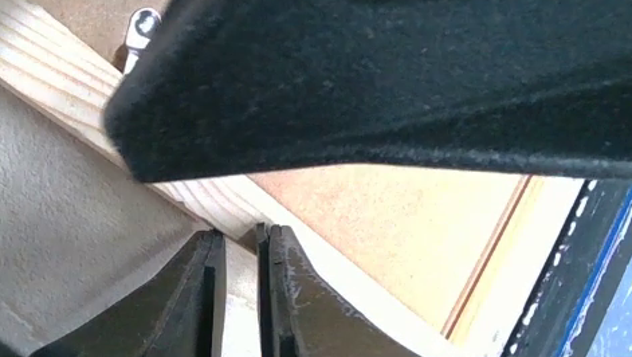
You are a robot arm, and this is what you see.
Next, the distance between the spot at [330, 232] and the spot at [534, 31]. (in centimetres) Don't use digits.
Thirteen centimetres.
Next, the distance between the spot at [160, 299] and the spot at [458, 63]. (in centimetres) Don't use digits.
Six centimetres.
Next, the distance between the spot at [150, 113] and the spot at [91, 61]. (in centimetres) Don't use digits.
Five centimetres.
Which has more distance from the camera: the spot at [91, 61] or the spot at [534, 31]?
The spot at [91, 61].
